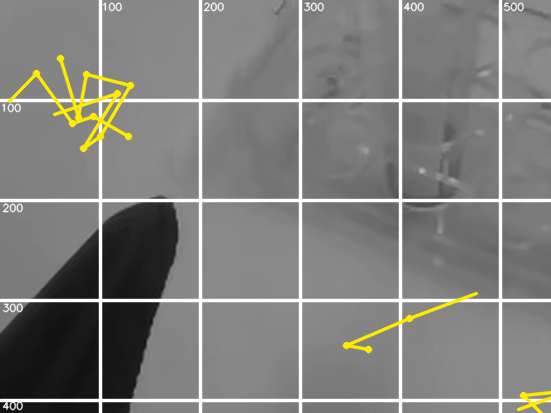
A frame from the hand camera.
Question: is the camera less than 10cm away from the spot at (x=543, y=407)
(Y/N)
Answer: N

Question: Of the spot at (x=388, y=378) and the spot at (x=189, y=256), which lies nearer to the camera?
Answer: the spot at (x=388, y=378)

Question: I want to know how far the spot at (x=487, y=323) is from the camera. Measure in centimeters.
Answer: approximately 25.5cm

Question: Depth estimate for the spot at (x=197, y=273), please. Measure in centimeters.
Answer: approximately 28.8cm

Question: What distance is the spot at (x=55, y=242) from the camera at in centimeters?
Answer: approximately 30.6cm

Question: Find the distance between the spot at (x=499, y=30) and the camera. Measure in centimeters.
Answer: approximately 33.7cm

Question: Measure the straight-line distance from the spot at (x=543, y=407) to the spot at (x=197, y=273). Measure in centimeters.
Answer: approximately 14.7cm

